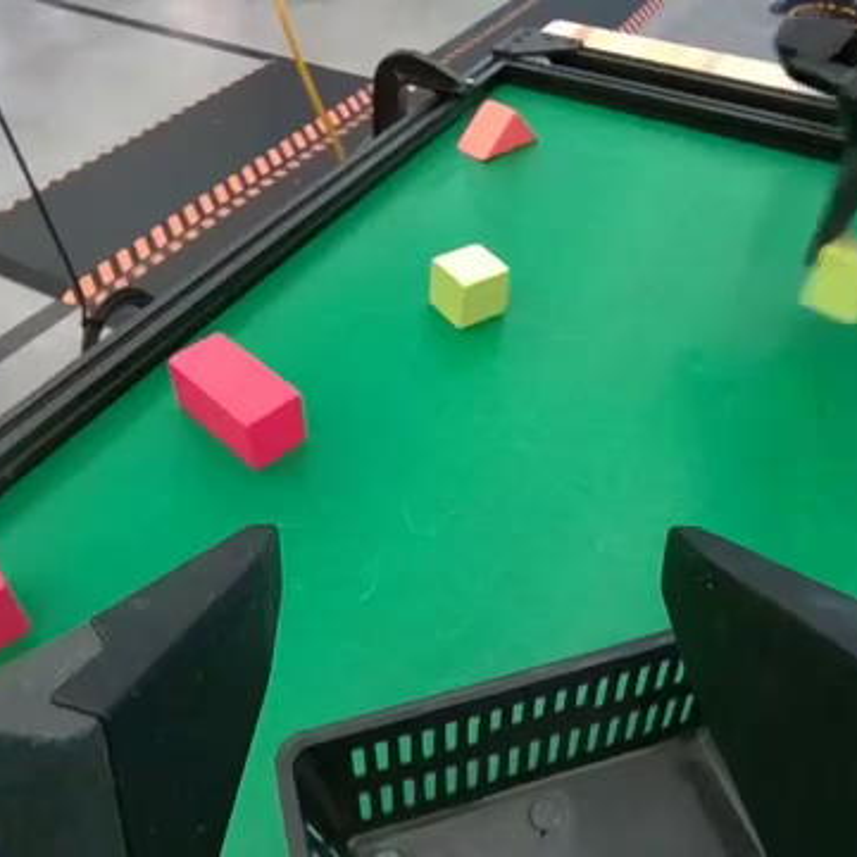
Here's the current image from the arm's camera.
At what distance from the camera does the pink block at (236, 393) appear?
0.342 m.
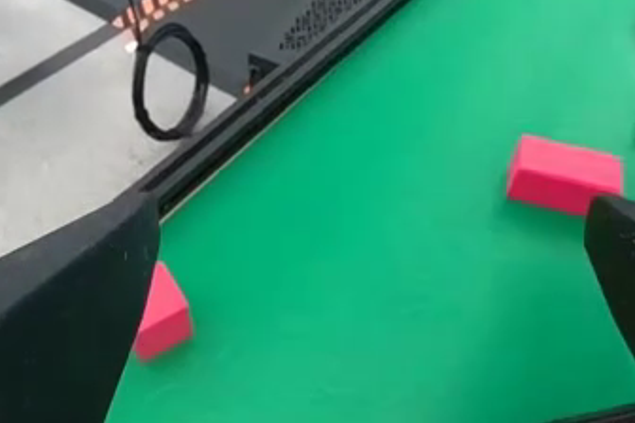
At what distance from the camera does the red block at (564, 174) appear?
0.360 m.
